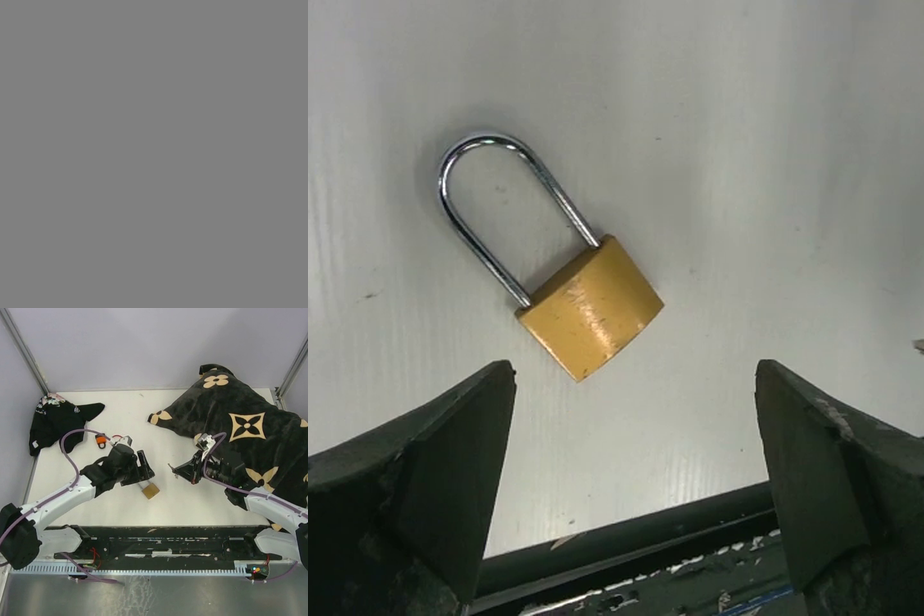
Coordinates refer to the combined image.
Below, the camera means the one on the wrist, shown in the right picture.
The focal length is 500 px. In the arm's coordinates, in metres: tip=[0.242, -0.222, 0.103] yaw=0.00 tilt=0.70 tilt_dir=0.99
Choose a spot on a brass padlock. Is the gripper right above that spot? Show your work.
Brass padlock: at (591, 309)
Where the gripper would land: (558, 301)
Error right in the image ≈ 0.015 m
Error up in the image ≈ -0.006 m
Image right, in the arm's axes = (cos(yaw), sin(yaw)) = (cos(0.00), sin(0.00)) = (1.000, 0.000)
Image up, in the arm's axes = (-sin(yaw), cos(yaw)) = (0.000, 1.000)
Move = error right * image right + error up * image up = 0.015 * (1.000, 0.000) + (-0.006) * (0.000, 1.000) = (0.015, -0.006) m
New position = tip + move = (0.242, -0.222) + (0.015, -0.006) = (0.257, -0.228) m
Length of the move = sqrt(0.015^2 + (-0.006)^2) = 0.016 m
Lined up (within 0.02 m)? 0.016 < 0.02, so yes
